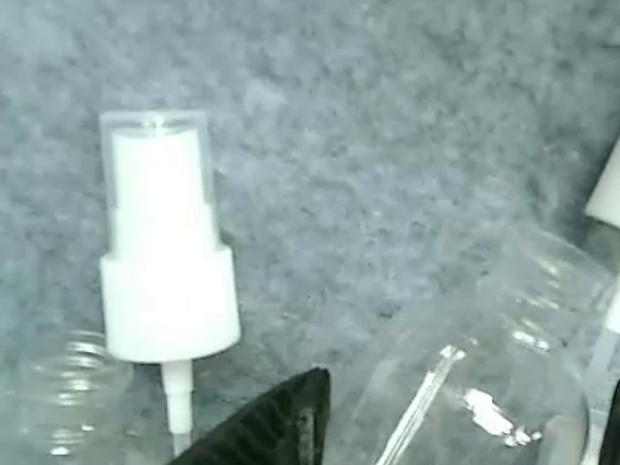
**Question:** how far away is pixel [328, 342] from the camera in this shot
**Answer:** 0.136m

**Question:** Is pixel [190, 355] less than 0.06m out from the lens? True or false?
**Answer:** False

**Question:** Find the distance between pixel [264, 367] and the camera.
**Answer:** 0.140m

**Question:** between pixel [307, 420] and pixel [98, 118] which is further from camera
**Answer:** Pixel [98, 118]

